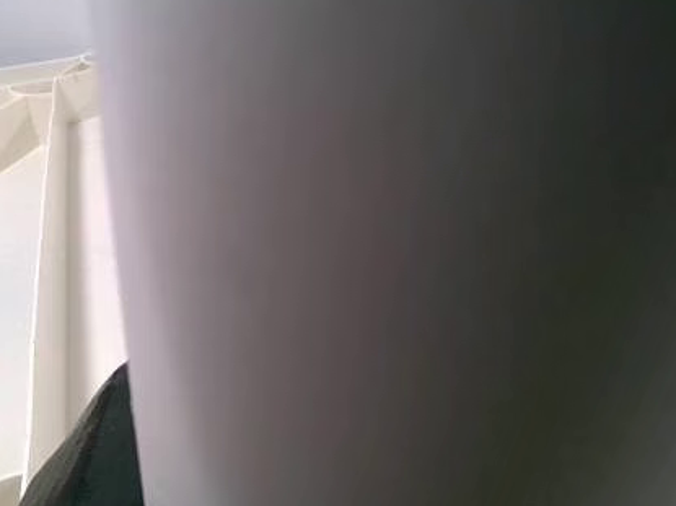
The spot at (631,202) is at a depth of 4.5 cm.
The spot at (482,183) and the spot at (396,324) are 1.1 cm apart.
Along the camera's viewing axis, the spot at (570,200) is 4.5 cm out.
